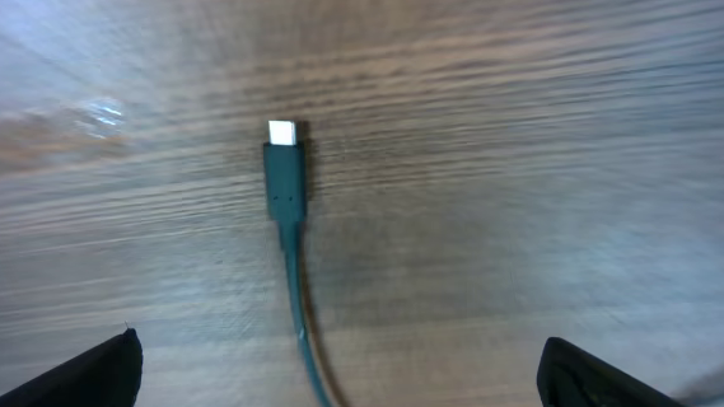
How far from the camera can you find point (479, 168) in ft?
0.42

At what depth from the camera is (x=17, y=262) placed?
136 mm

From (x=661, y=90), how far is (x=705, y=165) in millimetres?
30

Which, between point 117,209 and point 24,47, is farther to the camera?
point 117,209

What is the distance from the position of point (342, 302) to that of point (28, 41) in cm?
12.3

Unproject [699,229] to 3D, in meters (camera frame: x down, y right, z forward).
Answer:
(0.009, 0.110, 0.140)

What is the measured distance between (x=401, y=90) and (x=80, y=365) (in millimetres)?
99

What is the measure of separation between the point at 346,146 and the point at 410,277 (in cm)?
5.1

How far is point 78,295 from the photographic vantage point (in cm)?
14.2

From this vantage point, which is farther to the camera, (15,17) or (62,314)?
(62,314)

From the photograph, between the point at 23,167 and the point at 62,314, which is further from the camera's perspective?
the point at 62,314

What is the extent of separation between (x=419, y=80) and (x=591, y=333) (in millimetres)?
114

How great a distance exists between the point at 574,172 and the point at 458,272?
0.159ft

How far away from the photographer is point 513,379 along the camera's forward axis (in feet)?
0.54

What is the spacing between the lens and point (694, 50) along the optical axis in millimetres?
117

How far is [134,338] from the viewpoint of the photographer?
91mm

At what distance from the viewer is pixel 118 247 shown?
0.14 m

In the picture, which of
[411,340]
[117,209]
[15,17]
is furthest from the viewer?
[411,340]

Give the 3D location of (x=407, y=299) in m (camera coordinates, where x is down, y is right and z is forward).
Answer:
(0.034, 0.016, 0.147)

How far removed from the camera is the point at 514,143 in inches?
4.96

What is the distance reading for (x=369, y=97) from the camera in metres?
0.12

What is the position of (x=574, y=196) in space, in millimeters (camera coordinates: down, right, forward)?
(-2, 67, 133)

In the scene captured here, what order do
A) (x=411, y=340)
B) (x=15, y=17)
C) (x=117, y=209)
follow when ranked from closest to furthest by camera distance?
(x=15, y=17) < (x=117, y=209) < (x=411, y=340)
